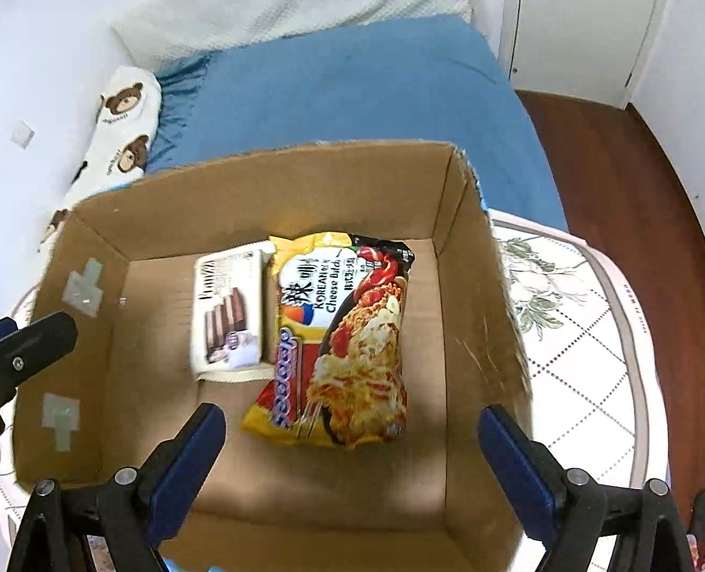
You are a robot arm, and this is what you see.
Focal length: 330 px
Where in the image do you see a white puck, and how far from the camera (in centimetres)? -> I can't find the white puck in this picture.
Find a white gridded cloth and give the pixel. -> (x=581, y=359)
Which is closer to where the photo was taken from, the spot at (x=163, y=233) or the spot at (x=434, y=498)? Use a full sentence. -> Of the spot at (x=163, y=233) and the spot at (x=434, y=498), the camera is closer to the spot at (x=434, y=498).
Distance of the spot at (x=348, y=61) from the lens? Use a full sentence. -> From the viewpoint of this photo, the spot at (x=348, y=61) is 89.3 cm away.
For the log: distance between the open brown cardboard box near (x=464, y=231) and the spot at (x=350, y=236)? Use a full sentence. -> The open brown cardboard box near (x=464, y=231) and the spot at (x=350, y=236) are 9.7 cm apart.
